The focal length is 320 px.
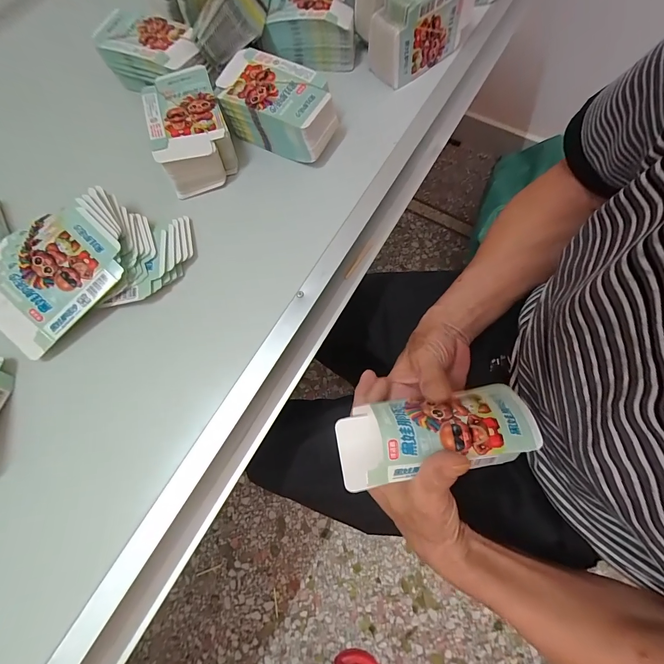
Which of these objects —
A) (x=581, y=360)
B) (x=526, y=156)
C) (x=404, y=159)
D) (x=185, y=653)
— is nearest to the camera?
(x=581, y=360)

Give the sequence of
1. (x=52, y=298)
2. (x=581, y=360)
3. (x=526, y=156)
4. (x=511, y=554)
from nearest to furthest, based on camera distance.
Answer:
1. (x=581, y=360)
2. (x=511, y=554)
3. (x=52, y=298)
4. (x=526, y=156)

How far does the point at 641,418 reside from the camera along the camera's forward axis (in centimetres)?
19.4

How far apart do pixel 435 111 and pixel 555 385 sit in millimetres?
401

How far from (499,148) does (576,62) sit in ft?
1.304

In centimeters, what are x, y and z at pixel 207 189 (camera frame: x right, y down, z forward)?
(-15.8, -18.2, 40.9)

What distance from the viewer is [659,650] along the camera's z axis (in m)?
0.213

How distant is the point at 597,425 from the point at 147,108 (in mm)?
544

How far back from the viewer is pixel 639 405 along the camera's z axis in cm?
19.6

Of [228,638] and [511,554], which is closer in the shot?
[511,554]

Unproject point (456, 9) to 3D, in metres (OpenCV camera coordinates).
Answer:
(0.170, -0.441, 0.441)

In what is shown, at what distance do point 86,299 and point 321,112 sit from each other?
335 mm

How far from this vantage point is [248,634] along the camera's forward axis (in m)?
0.824

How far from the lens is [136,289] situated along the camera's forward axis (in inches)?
13.95

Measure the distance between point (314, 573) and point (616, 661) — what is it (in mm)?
801

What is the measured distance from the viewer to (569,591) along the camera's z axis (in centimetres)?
24.7

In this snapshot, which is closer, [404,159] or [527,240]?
[527,240]

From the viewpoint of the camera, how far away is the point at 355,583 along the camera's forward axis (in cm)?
85.0

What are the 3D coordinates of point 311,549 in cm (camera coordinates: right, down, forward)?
(-5.4, 59.1, 87.5)

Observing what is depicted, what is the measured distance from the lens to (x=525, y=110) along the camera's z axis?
45.73 inches

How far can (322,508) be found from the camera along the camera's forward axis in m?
0.451

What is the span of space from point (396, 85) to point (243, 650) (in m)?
1.251

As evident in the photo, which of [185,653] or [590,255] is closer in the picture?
[590,255]
